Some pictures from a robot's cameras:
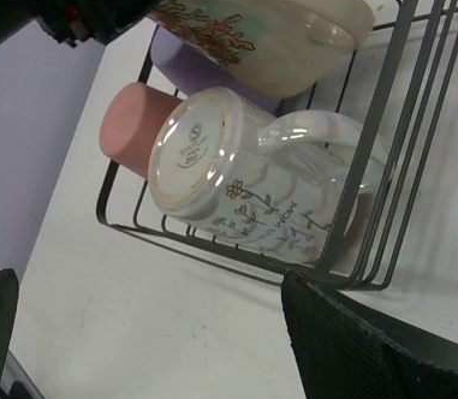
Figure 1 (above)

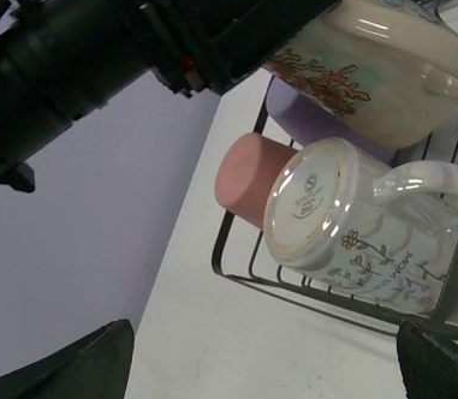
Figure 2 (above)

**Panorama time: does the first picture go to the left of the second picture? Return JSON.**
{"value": "no"}

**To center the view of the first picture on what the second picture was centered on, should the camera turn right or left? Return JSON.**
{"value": "left"}

